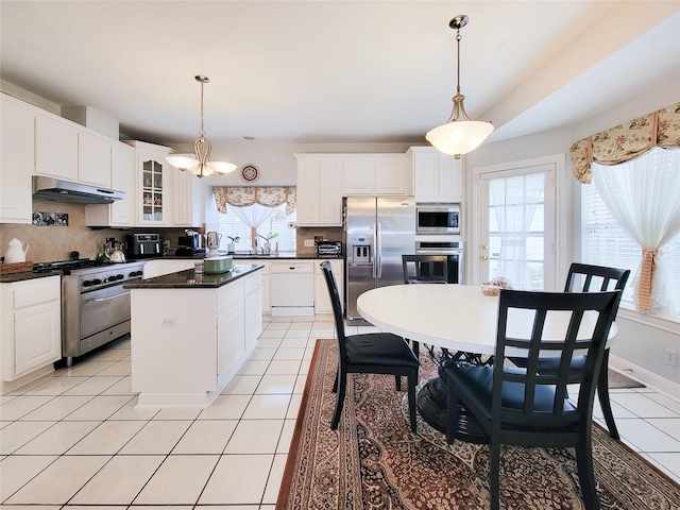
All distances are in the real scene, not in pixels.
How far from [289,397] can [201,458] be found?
667mm

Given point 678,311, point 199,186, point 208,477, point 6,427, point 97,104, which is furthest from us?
point 199,186

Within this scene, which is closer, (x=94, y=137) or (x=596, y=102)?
(x=596, y=102)

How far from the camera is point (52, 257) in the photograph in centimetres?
297

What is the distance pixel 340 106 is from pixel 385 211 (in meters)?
1.37

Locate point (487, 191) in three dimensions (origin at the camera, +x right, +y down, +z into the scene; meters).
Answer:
(1.86, -0.80, 3.56)

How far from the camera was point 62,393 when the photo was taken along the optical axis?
2.11m

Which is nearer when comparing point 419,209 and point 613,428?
point 613,428

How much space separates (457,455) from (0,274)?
3440 mm

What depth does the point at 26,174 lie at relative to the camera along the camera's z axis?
2.41 m

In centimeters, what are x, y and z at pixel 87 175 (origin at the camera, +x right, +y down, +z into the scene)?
(-269, -84, 299)

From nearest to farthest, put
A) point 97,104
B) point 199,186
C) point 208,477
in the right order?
point 208,477 < point 97,104 < point 199,186

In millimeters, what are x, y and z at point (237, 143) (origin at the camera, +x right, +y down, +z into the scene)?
(-1564, -1694, 4289)

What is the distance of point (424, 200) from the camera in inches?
152

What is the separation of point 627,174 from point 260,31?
315 cm

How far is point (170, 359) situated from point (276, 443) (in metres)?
0.95

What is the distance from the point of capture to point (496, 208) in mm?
3488

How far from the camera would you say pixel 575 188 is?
2916 millimetres

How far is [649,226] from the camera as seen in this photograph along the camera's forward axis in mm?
2195

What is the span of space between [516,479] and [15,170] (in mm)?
4075

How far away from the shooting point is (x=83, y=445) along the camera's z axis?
1580 mm

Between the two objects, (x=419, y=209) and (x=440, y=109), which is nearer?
(x=440, y=109)

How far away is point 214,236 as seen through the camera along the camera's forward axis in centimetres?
258
